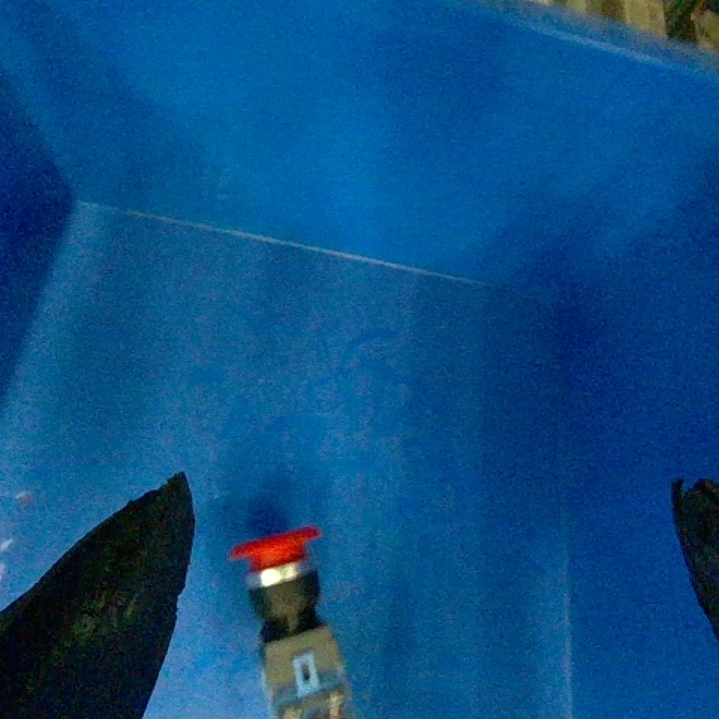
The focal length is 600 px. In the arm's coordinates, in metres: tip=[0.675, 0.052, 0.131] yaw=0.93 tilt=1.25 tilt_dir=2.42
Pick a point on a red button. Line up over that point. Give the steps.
Red button: pixel (274, 548)
Spot straight below the gripper: (282, 706)
Offset right in the picture ≈ -0.011 m
Offset up in the picture ≈ 0.054 m
Picture right, in the arm's axes = (cos(yaw), sin(yaw)) = (cos(0.93), sin(0.93)) = (0.598, 0.802)
Picture up, in the arm's axes = (-sin(yaw), cos(yaw)) = (-0.802, 0.598)
Move = offset right * picture right + offset up * picture up = -0.011 * (0.598, 0.802) + 0.054 * (-0.802, 0.598) = (-0.050, 0.023) m
Target = tip + move = (0.675, 0.052) + (-0.050, 0.023) = (0.625, 0.075) m
Length of the move = sqrt((-0.050)^2 + 0.023^2) = 0.055 m
Already lined up (within 0.02 m)? 0.055 >= 0.02, so no
